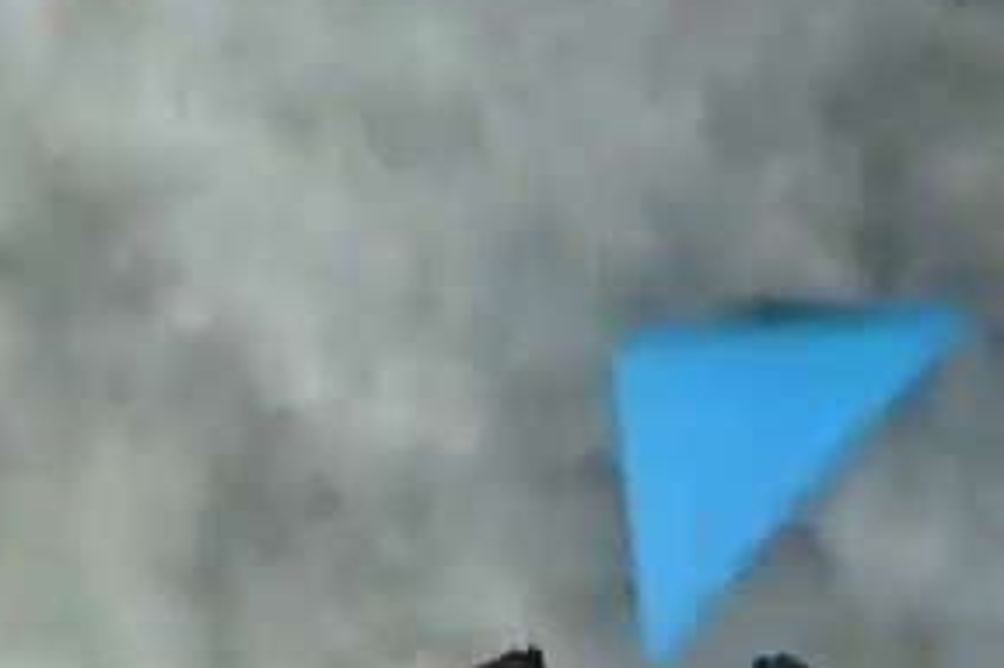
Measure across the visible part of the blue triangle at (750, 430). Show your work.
True size ≈ 2.4 cm
Edge pixels: (639, 326), (812, 489)
Apparent size = √((812 − 639)² + (489 − 326)²) = 238 px
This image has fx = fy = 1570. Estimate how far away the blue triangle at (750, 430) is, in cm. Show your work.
Depth = focal length × true size / apparent size = 1570 × 2.4 / 238 = 15.8 cm
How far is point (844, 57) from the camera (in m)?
0.156
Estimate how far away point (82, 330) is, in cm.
16.8
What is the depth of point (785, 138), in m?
0.159
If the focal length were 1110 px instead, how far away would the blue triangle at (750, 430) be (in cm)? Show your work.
Depth = focal length × true size / apparent size = 1110 × 2.4 / 238 = 11.2 cm
